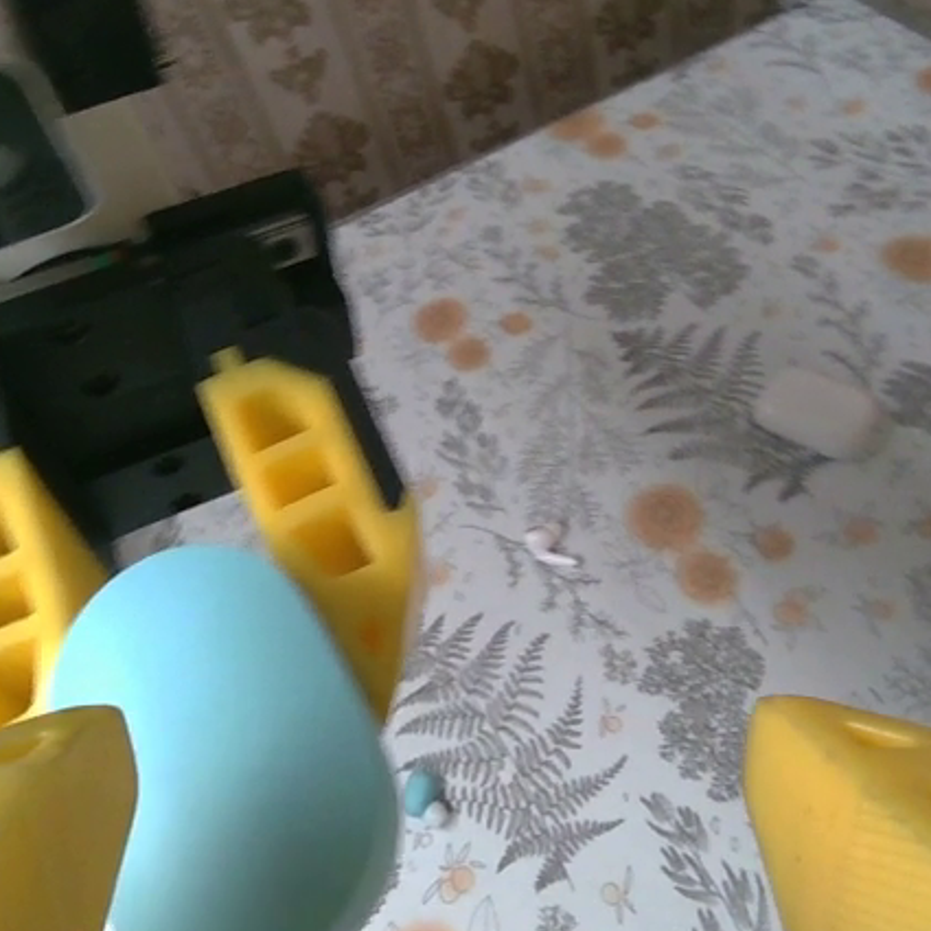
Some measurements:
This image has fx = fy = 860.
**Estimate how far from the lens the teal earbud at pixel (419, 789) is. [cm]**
40.7

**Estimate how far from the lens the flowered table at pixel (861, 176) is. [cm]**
58.0

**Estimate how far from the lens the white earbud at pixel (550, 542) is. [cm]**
47.1

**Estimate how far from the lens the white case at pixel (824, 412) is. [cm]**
46.0

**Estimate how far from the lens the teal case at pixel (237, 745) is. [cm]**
10.7

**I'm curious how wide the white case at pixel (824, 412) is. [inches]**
2.5

